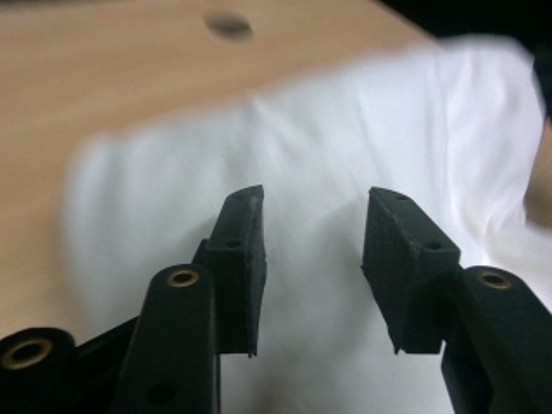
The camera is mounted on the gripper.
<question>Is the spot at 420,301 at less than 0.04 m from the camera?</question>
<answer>no</answer>
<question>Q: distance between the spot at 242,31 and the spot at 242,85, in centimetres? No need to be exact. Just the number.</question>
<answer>10</answer>
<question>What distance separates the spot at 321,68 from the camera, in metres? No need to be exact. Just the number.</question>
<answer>0.37</answer>
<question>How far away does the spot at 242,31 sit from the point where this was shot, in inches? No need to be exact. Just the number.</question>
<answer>15</answer>
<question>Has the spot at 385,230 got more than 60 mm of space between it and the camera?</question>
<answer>yes</answer>
